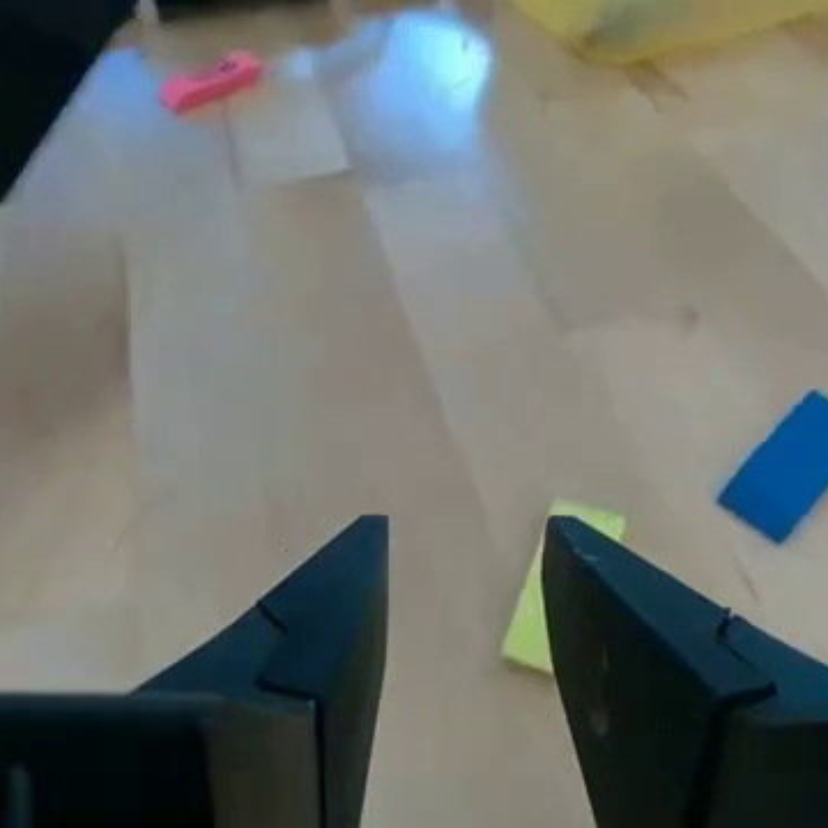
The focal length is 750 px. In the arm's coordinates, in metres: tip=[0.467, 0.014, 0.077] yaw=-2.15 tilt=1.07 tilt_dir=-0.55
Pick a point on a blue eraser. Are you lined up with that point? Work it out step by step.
Blue eraser: at (799, 461)
Spot straight below the gripper: (469, 733)
Gap right in the image ≈ 0.095 m
Gap up in the image ≈ 0.069 m
Image right, in the arm's axes = (cos(yaw), sin(yaw)) = (cos(-2.15), sin(-2.15)) = (-0.547, -0.837)
Image up, in the arm's axes = (-sin(yaw), cos(yaw)) = (0.837, -0.547)
Move = gap right × image right + gap up × image up = 0.095 × (-0.547, -0.837) + 0.069 × (0.837, -0.547) = (0.006, -0.117) m
Goal = tip + move = (0.467, 0.014) + (0.006, -0.117) = (0.473, -0.103) m
Distance to move = √(0.006² + (-0.117)²) = 0.117 m
Lined up (within 0.02 m)? 0.117 ≥ 0.02, so no
